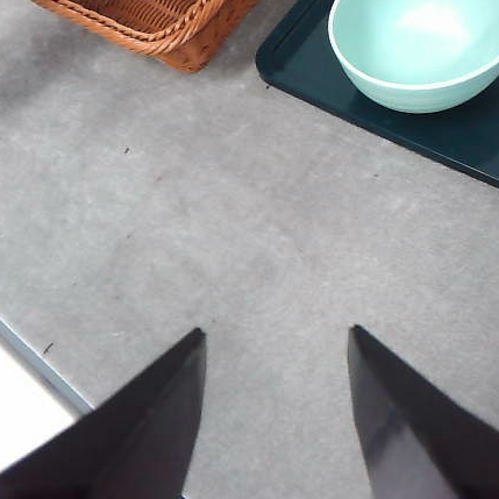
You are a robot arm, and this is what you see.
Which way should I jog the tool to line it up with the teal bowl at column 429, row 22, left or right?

right

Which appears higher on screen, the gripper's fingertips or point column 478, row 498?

the gripper's fingertips

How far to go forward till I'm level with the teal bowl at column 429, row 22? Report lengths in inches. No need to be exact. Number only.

12

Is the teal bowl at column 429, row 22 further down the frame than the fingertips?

no

